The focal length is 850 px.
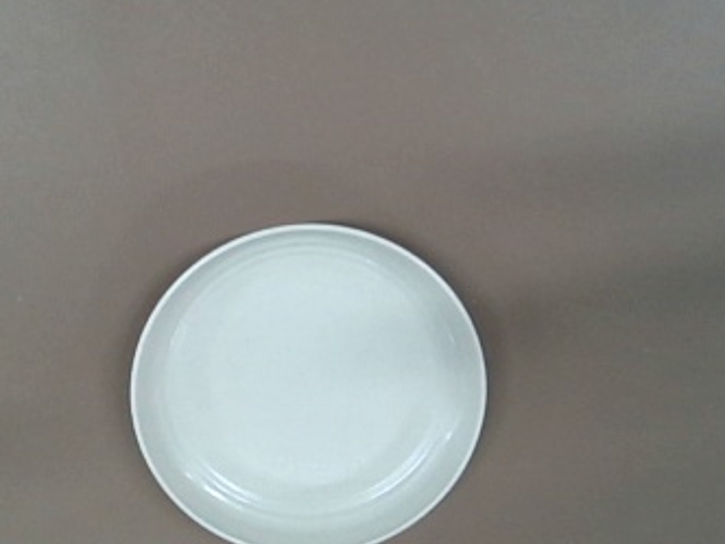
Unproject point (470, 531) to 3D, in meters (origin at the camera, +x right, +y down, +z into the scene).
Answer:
(0.066, 0.160, 0.525)

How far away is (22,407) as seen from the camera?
480mm

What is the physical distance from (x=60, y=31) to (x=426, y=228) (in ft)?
0.734

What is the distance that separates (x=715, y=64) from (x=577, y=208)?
106 mm

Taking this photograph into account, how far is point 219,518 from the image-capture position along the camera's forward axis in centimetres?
49.1

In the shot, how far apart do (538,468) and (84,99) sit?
1.112 ft

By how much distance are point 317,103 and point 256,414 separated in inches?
7.10

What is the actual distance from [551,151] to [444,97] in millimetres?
67

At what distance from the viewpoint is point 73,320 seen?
470mm

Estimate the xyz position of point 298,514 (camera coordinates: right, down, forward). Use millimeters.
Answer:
(-39, 144, 502)

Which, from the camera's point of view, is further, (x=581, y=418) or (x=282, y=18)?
(x=581, y=418)

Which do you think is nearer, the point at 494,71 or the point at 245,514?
the point at 494,71

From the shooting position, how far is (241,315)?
47.3cm

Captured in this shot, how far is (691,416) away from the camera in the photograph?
1.702ft

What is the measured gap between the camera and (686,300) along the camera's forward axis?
50.1 cm

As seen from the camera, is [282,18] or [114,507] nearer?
[282,18]

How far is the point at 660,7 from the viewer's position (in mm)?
460

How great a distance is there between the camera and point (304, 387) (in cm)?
48.8

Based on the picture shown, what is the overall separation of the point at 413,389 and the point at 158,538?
0.593 feet

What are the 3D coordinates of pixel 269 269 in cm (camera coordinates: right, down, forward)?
(-5.2, -0.1, 46.8)

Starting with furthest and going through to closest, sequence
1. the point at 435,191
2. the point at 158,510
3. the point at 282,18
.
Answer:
the point at 158,510 → the point at 435,191 → the point at 282,18

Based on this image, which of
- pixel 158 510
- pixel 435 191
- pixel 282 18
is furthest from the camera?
pixel 158 510

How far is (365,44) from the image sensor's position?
0.450m
